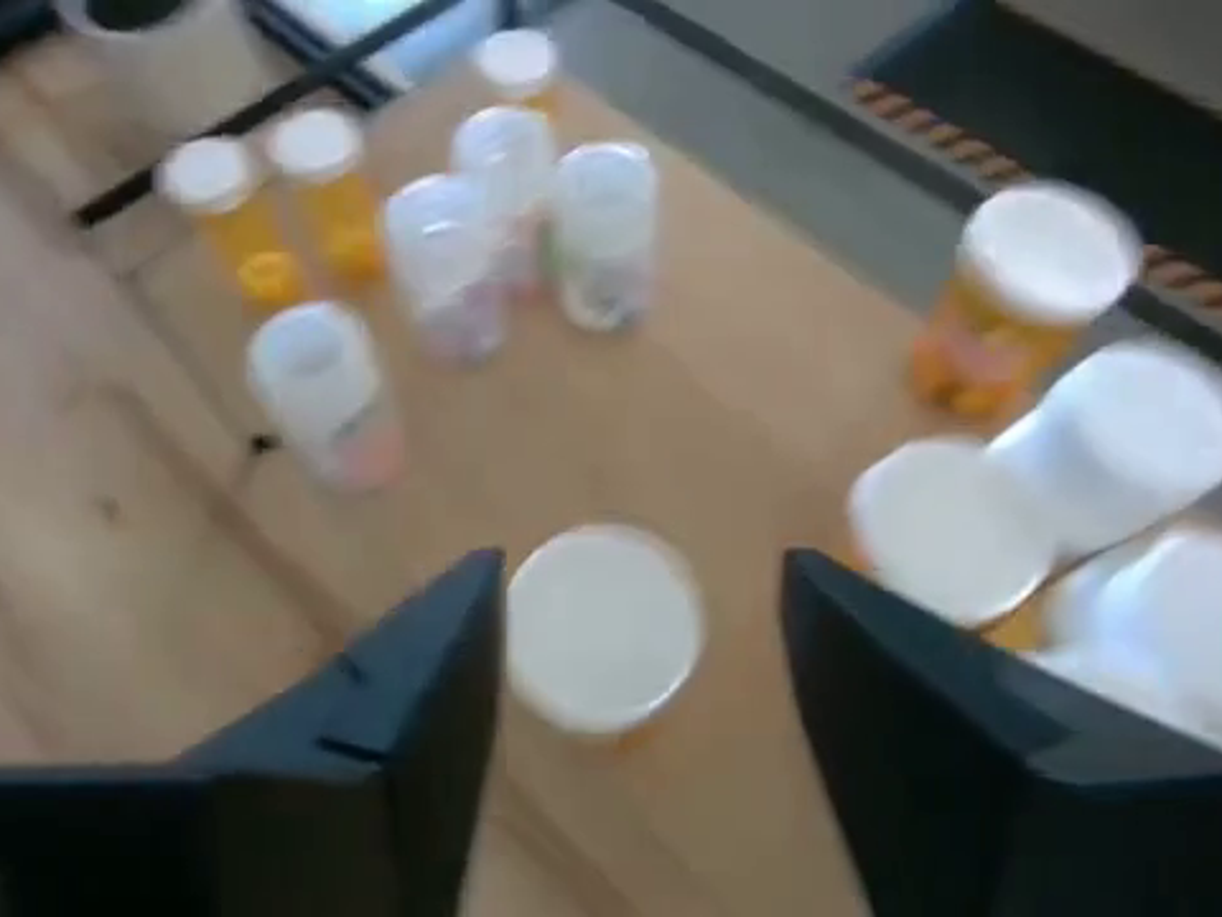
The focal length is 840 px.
The length of the white-capped orange bottle near (314, 149) is what?
Answer: about 6.3 cm
How far back from the lens is the white-capped orange bottle near (314, 149)?
Answer: about 25.6 cm
